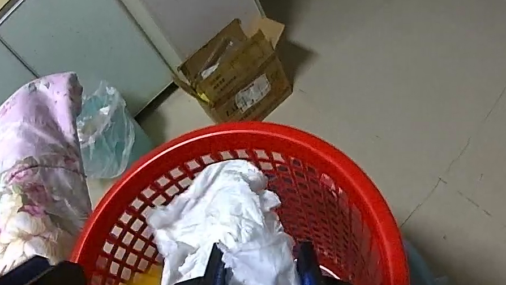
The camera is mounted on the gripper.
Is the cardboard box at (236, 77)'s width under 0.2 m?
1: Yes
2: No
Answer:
2
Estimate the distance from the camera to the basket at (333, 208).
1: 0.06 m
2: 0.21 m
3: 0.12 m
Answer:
2
